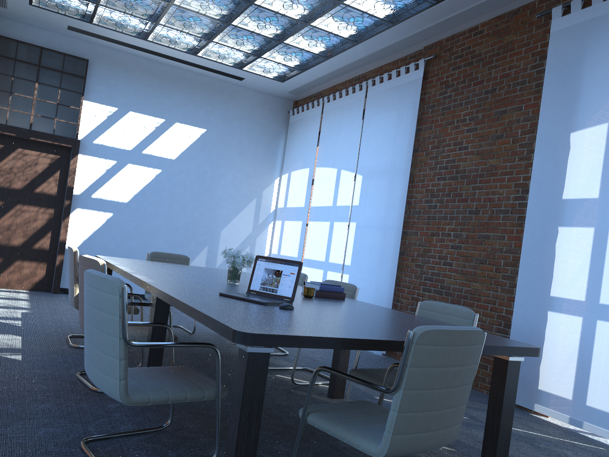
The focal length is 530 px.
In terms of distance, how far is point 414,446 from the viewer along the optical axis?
2.21 meters

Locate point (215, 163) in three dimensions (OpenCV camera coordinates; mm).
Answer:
(-1587, -1538, 9408)

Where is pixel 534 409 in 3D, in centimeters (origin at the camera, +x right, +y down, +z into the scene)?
(205, 142, 469)

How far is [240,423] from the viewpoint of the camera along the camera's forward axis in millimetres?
2135

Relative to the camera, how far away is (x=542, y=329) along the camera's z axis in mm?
4715

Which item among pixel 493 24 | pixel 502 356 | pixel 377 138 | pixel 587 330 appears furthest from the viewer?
pixel 377 138

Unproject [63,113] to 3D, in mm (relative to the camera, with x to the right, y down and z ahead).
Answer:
(-3735, -2108, 8161)

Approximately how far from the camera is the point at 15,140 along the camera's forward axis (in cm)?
796

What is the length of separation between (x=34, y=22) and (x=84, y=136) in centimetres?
174

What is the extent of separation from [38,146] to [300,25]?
4.46 m

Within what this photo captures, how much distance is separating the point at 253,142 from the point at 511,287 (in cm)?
593

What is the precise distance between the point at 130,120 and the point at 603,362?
753 cm

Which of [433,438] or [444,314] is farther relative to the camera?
[444,314]

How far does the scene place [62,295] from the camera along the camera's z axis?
321 inches

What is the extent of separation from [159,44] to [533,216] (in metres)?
6.05

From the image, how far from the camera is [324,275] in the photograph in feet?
26.7

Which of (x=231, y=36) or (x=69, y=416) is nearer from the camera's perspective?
(x=69, y=416)

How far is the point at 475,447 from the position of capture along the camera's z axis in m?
3.58

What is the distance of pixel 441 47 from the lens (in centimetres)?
650

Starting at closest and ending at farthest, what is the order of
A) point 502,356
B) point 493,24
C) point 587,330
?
point 502,356 < point 587,330 < point 493,24

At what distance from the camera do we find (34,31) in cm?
796

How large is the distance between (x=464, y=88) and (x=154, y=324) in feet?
15.3
